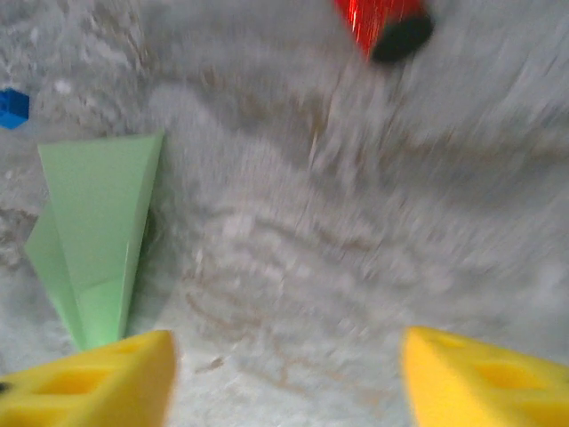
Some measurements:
How far off are the gripper fingertips from the green paper at (x=84, y=244)? Report lengths in centimetres. Answer in JSON. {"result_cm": 27.1}
How far off are the gripper fingertips from the small blue square at (x=14, y=102)? Report lengths in centimetres. Answer in JSON. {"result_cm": 43.2}
